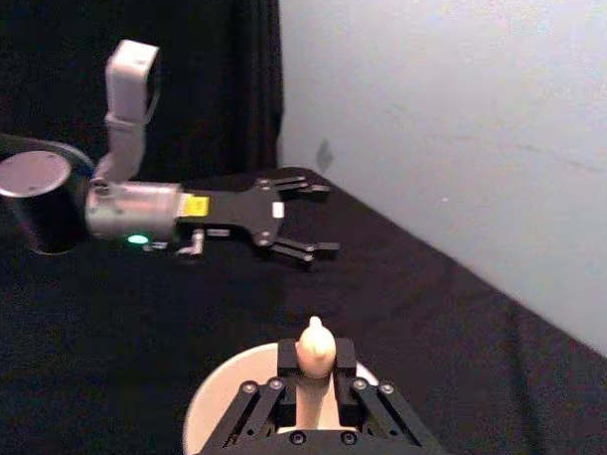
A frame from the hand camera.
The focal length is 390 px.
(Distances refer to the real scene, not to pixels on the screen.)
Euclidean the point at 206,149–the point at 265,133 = 155 millimeters.
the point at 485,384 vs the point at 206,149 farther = The point at 206,149.
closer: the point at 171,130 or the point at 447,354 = The point at 447,354.
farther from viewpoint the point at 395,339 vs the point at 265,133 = The point at 265,133.
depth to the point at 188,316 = 434 millimeters.
